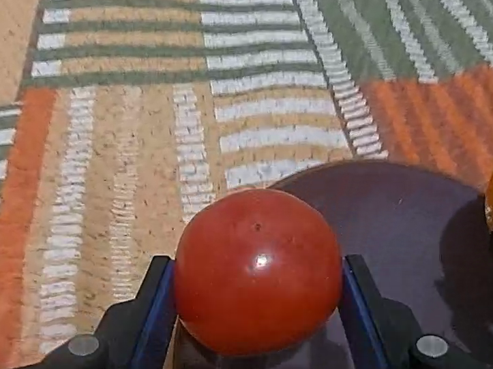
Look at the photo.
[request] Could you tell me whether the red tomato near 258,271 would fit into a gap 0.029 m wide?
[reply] nope
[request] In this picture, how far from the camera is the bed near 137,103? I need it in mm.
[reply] 243 mm
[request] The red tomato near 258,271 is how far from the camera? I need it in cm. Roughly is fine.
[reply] 10 cm
